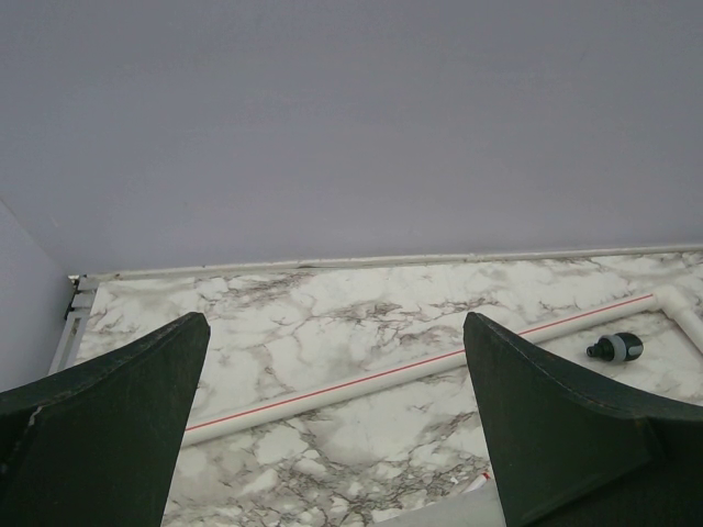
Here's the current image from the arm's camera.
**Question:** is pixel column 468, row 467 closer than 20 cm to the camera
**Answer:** No.

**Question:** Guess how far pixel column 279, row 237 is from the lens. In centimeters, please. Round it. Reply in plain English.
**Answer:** Pixel column 279, row 237 sits 62 cm from the camera.

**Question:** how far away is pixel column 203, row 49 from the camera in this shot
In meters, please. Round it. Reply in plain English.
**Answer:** Pixel column 203, row 49 has a depth from the camera of 0.40 m.

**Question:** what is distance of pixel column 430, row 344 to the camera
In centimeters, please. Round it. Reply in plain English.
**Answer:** Pixel column 430, row 344 appears at a camera distance of 58 cm.

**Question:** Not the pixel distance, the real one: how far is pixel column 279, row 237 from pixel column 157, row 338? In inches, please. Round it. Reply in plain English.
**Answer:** The real-world distance between pixel column 279, row 237 and pixel column 157, row 338 is approximately 20 in.

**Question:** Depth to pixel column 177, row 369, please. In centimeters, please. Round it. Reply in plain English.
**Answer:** Along the camera's viewing axis, pixel column 177, row 369 is 12 cm out.

